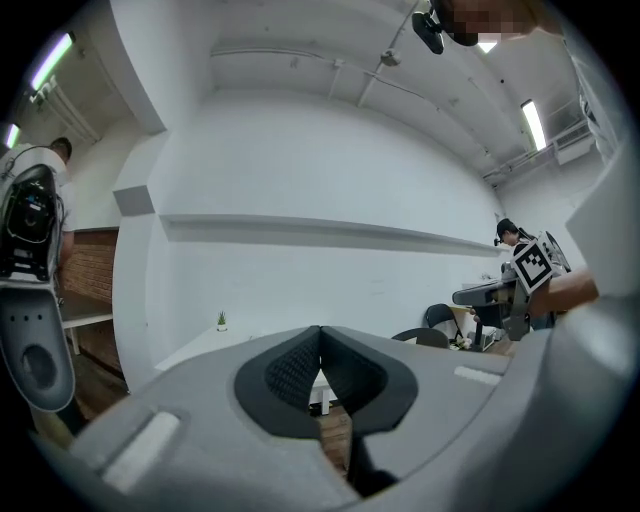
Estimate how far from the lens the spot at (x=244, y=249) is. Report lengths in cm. I'd say 102 centimeters.
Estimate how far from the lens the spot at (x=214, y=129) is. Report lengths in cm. I'd say 94 centimeters.
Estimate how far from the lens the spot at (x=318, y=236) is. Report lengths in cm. I'd say 117 centimeters.
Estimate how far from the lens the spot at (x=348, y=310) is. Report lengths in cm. I'd say 112 centimeters.
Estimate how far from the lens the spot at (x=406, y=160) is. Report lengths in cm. I'd say 139 centimeters.
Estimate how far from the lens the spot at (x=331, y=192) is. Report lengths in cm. I'd say 107 centimeters.
